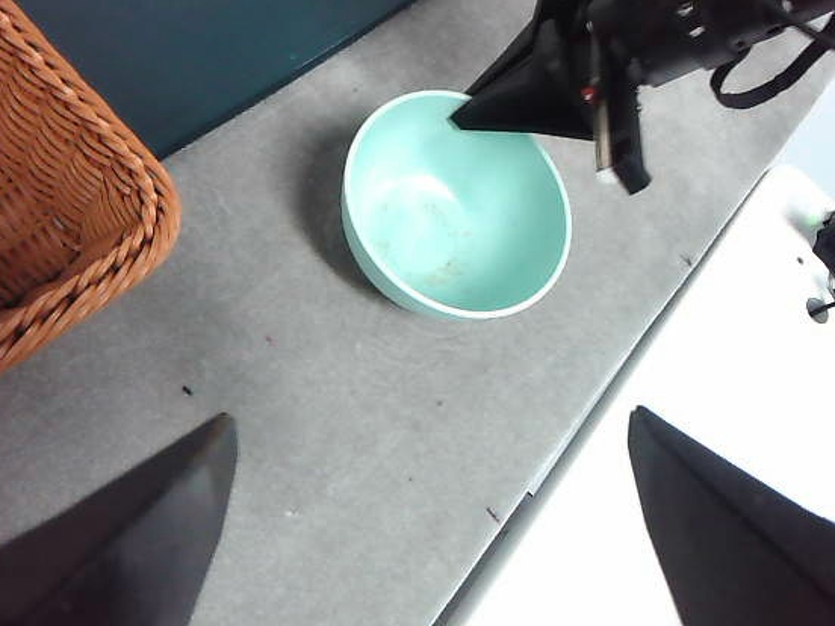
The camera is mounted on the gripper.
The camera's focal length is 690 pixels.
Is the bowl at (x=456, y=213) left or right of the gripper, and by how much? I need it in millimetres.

Around 11 mm right.

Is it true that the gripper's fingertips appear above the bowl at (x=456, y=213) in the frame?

No.

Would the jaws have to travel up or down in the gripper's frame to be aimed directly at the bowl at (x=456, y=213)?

The gripper should go down.

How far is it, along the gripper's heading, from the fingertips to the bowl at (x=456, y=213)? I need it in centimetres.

About 28.0 cm, forward only.

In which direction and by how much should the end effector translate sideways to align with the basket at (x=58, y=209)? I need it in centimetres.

That's 16.7 cm left.

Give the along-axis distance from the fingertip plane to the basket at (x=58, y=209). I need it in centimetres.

Still 18.8 cm.

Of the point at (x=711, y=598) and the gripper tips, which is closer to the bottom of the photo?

The point at (x=711, y=598) is nearer the bottom of the photo than the gripper tips.

